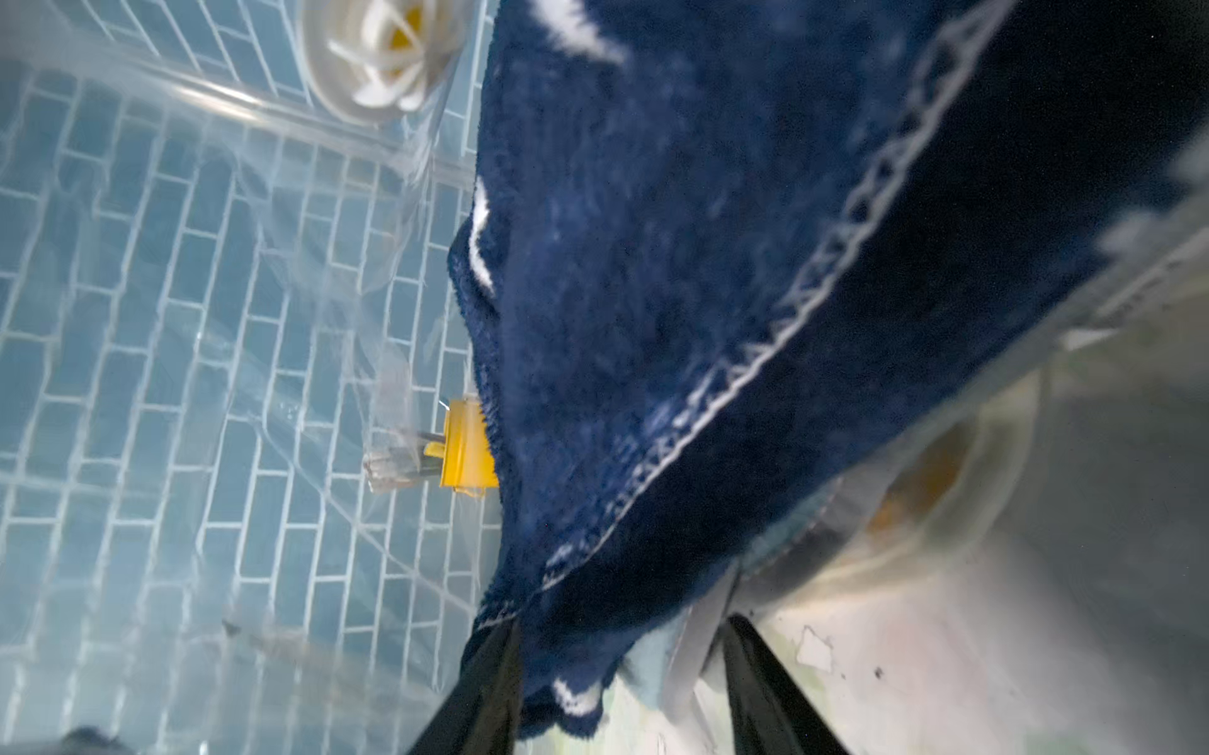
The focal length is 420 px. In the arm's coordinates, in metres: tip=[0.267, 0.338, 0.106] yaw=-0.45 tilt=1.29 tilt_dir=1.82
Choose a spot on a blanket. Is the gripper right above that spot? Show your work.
Blanket: at (720, 261)
Spot straight below the gripper: (886, 612)
Error right in the image ≈ 0.060 m (measured parallel to the ground, though from here the point appears left of the landing spot)
Error up in the image ≈ 0.049 m
Image right, in the arm's axes = (cos(yaw), sin(yaw)) = (cos(-0.45), sin(-0.45)) = (0.900, -0.435)
Image up, in the arm's axes = (-sin(yaw), cos(yaw)) = (0.435, 0.900)
Move = error right × image right + error up × image up = 0.060 × (0.900, -0.435) + 0.049 × (0.435, 0.900) = (0.075, 0.018) m
Goal = tip + move = (0.267, 0.338) + (0.075, 0.018) = (0.342, 0.356) m
Distance to move = √(0.075² + 0.018²) = 0.077 m
Lined up (within 0.02 m)? 0.077 ≥ 0.02, so no
